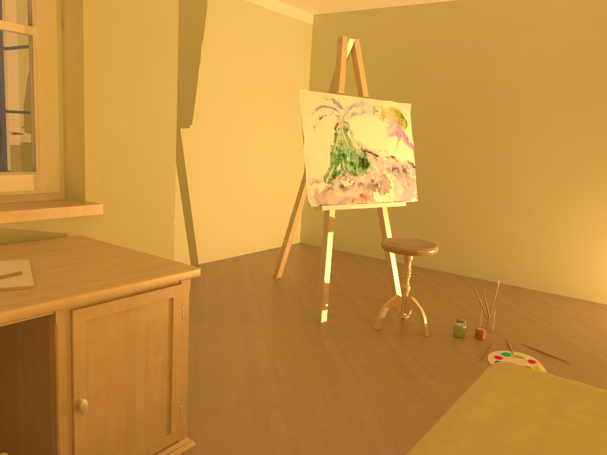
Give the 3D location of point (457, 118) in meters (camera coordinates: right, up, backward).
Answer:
(1.36, 0.97, -4.66)

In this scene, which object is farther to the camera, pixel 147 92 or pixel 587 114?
pixel 587 114

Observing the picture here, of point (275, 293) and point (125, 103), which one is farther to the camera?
point (275, 293)

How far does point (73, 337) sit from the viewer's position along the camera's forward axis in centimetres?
136

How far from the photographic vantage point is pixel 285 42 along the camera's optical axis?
5.12m

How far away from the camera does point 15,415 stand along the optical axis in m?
1.55

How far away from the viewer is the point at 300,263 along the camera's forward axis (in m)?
4.87

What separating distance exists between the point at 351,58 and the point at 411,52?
25.1 inches

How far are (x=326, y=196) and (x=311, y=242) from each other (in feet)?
8.04

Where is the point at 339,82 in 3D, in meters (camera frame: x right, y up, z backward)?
(0.24, 0.96, -3.45)

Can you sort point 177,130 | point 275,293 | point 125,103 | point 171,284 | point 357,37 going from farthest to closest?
1. point 357,37
2. point 177,130
3. point 275,293
4. point 125,103
5. point 171,284

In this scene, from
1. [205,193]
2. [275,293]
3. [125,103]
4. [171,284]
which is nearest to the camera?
[171,284]

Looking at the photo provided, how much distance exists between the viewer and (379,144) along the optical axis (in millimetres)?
3641

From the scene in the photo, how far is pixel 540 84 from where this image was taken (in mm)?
4240

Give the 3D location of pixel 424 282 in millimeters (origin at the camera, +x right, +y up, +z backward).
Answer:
(1029, -466, -4464)

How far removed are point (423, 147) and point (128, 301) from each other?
3.86 meters

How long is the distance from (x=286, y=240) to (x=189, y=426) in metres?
2.23

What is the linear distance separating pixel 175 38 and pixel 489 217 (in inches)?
127

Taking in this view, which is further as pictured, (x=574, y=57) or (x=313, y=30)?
(x=313, y=30)

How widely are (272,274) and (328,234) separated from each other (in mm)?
1169

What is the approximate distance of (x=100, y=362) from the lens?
145 centimetres

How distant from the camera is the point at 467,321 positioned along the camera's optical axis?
3.52m

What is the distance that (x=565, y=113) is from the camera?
4.16 meters
